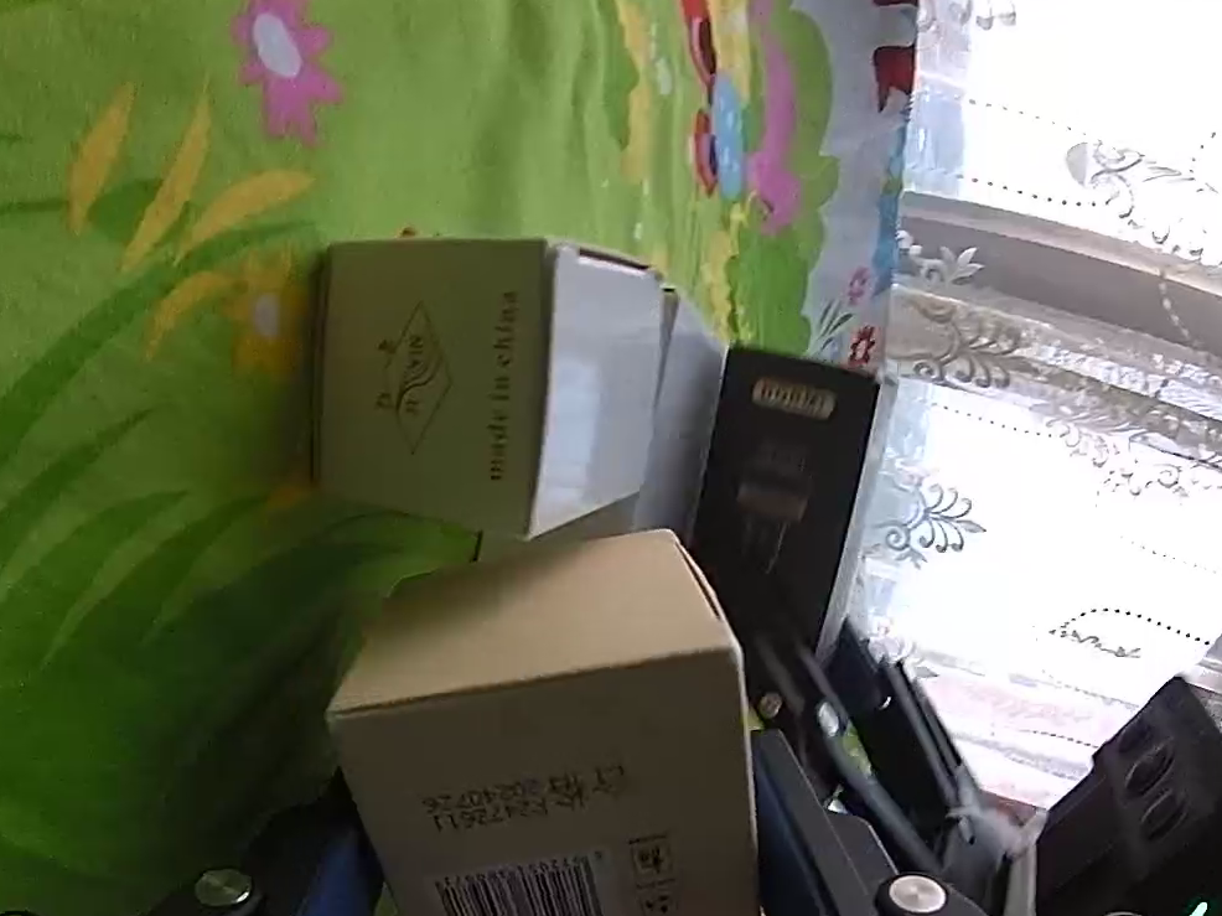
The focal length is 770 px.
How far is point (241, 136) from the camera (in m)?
0.09
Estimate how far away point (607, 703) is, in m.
0.09
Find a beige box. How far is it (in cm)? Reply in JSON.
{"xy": [433, 381], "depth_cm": 10.3}
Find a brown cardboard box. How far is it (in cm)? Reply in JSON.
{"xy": [569, 802], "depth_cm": 9.0}
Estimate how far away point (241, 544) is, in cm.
10.8
